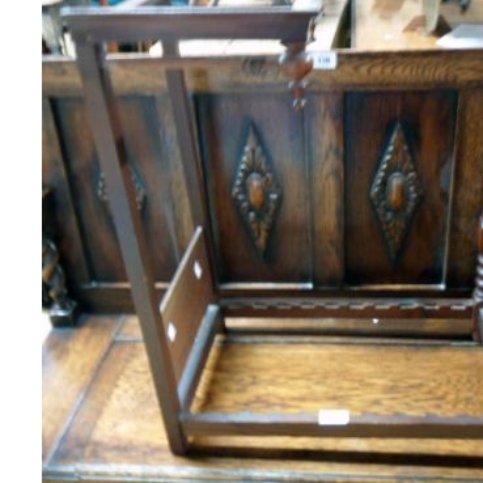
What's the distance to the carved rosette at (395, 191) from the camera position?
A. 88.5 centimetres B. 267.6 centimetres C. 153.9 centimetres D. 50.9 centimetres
C
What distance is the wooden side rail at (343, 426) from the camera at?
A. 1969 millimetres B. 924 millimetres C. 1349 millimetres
C
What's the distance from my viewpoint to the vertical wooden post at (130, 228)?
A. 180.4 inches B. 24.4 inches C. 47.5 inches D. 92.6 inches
C
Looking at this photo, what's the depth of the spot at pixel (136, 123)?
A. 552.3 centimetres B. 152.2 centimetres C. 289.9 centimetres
B
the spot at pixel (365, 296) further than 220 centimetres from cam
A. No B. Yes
A
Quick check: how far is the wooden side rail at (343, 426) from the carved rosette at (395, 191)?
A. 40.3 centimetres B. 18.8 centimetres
A
